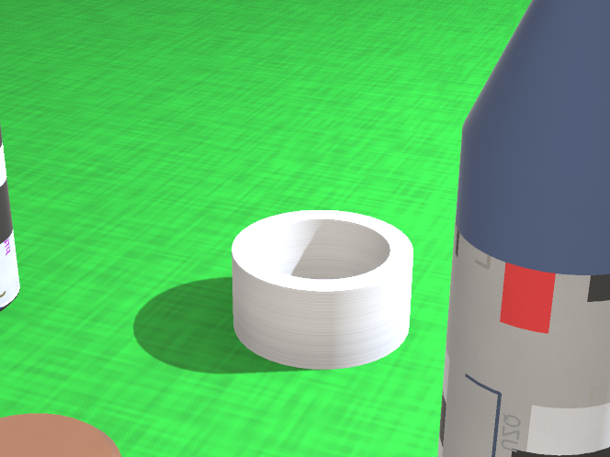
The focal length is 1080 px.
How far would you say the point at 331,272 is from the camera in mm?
655

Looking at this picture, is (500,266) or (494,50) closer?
(500,266)

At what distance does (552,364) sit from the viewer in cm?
37.7

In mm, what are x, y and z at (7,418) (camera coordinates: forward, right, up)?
(479, -132, -84)

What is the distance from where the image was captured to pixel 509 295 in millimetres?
373

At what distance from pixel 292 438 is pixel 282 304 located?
76 mm

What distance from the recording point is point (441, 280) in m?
0.674

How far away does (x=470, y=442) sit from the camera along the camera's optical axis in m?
0.408

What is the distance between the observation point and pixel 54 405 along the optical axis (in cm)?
55.0

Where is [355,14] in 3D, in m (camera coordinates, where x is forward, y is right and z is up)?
(1.267, 0.059, 0.251)

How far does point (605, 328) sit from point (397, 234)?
0.846ft

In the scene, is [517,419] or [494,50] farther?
[494,50]

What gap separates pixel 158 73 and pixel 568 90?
2.460 ft

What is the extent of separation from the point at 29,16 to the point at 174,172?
51.1 cm

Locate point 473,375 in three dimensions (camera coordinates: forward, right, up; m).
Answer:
(0.397, 0.062, -0.054)

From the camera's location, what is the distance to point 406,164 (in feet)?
2.775

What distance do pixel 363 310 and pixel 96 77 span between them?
1.826 ft

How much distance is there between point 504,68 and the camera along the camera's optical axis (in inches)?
14.32

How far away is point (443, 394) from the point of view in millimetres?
427

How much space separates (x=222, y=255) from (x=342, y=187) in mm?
139
